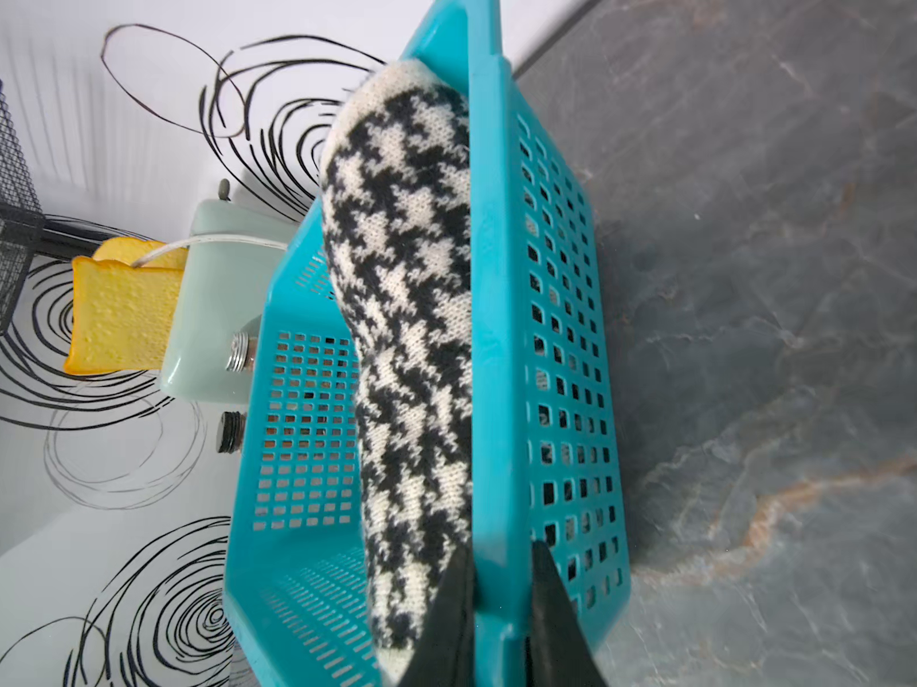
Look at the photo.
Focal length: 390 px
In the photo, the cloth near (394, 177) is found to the left of the gripper.
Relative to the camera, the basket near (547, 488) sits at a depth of 118 millimetres.
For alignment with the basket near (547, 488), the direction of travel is right.
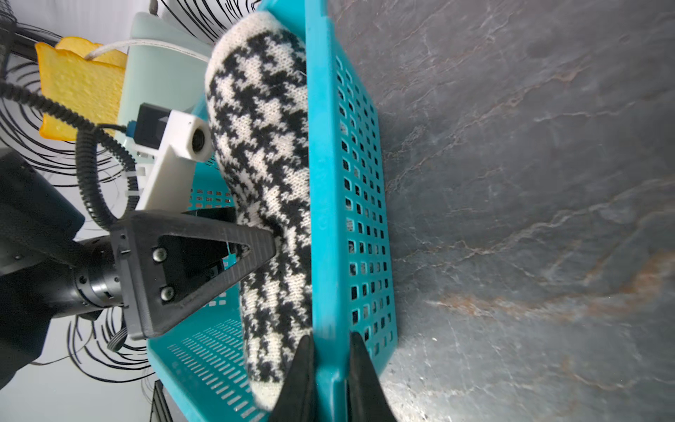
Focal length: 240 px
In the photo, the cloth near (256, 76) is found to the left of the gripper.
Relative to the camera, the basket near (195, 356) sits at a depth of 195 millimetres.
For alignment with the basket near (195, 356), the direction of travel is left.
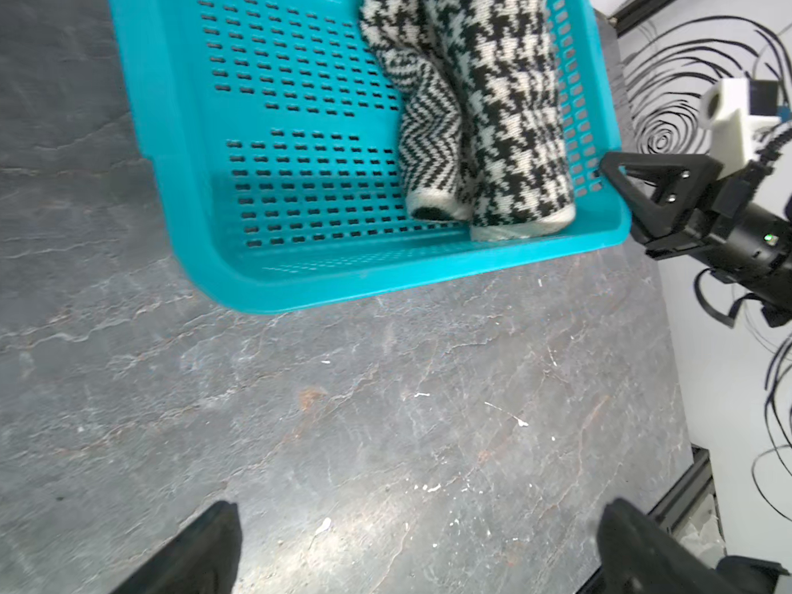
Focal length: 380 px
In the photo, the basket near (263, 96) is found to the left of the gripper.
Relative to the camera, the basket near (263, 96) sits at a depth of 267 millimetres.
